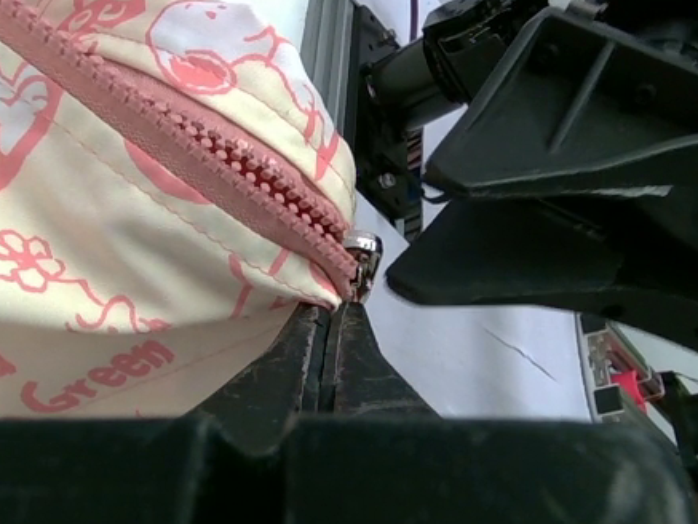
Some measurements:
the small silver metal slider located at column 364, row 253 z-depth (centimeters) = 14.5
the spot at column 633, row 387 depth (from camera) (centimeters) = 84.4
3D dist the spot at column 695, row 202 to the spot at column 321, row 15 (centimeters) = 37.5
